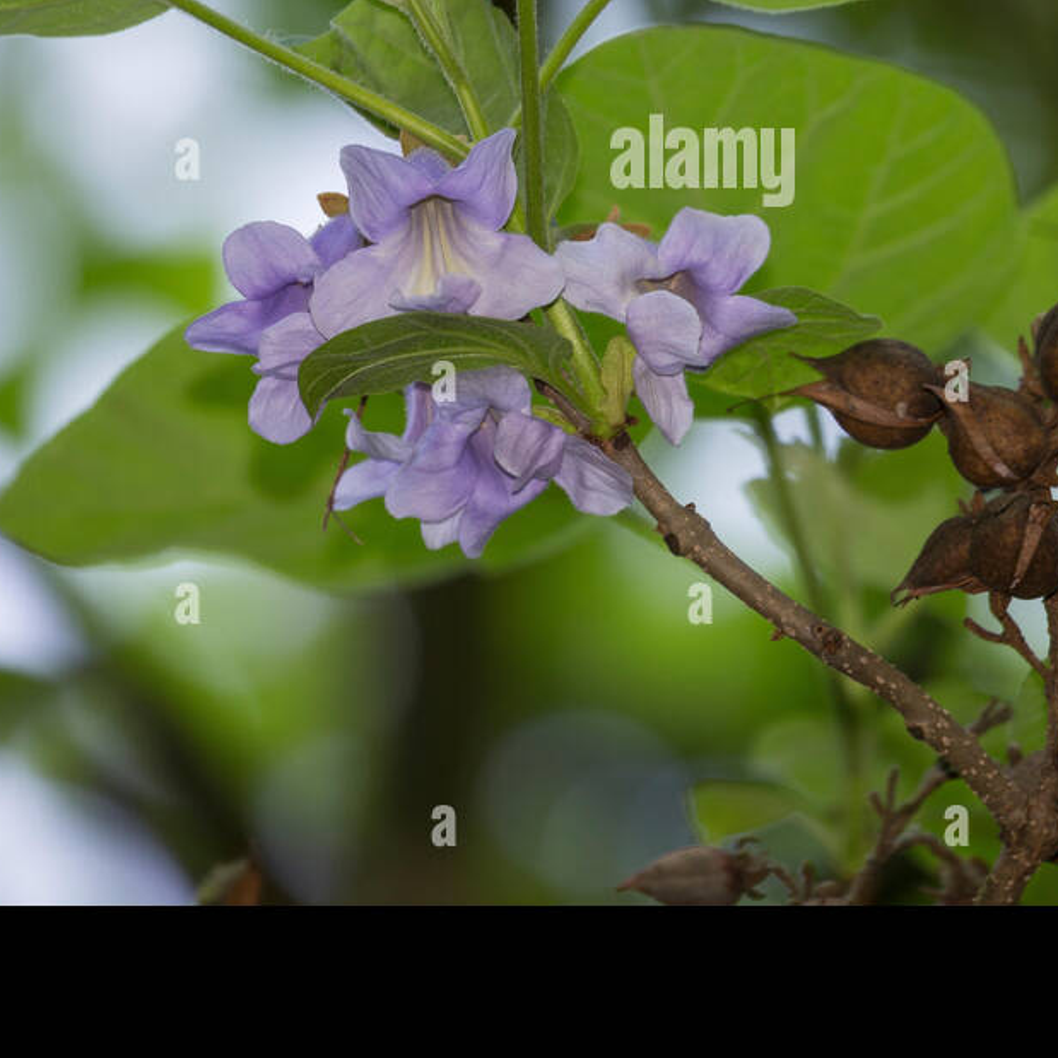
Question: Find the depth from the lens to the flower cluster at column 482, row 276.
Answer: 58.9 cm.

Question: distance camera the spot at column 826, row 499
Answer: 88.5 cm.

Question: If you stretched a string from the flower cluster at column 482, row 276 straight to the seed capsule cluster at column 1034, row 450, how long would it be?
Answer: 12.0 cm.

